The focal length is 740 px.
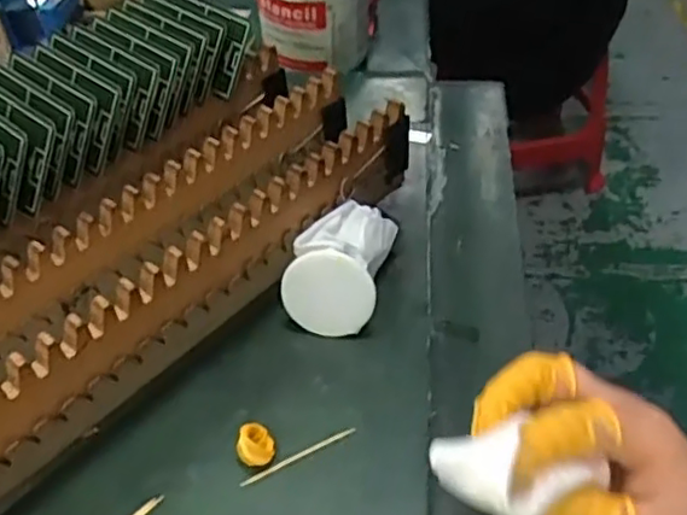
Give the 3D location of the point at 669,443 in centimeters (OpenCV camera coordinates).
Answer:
(12.9, 7.4, 28.7)

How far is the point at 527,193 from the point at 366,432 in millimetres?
1362

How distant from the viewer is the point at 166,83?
44.8 cm

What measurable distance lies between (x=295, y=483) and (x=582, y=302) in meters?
1.182

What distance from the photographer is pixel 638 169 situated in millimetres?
1715

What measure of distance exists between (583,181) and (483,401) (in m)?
1.455

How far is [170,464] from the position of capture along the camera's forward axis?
36.9 centimetres

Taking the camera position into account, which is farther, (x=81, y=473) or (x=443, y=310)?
(x=443, y=310)

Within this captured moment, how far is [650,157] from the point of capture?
174.3 centimetres

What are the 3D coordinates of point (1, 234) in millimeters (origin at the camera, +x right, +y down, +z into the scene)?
(-183, -12, 410)

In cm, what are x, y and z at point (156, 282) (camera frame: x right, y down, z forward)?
(-9.0, 1.2, 36.4)

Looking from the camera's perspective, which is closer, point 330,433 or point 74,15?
point 330,433

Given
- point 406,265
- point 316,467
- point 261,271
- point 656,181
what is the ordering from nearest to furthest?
point 316,467
point 261,271
point 406,265
point 656,181

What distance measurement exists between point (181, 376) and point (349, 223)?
129 millimetres

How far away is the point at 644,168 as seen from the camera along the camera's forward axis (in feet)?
5.634

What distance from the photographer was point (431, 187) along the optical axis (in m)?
0.529

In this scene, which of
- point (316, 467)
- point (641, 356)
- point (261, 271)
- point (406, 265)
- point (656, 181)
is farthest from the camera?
point (656, 181)

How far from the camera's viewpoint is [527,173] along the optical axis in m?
1.638

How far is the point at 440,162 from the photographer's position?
0.546 metres

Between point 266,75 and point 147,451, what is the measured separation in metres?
0.267

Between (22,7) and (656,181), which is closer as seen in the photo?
(22,7)

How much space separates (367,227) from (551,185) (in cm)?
130.4

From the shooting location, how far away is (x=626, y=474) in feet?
0.964
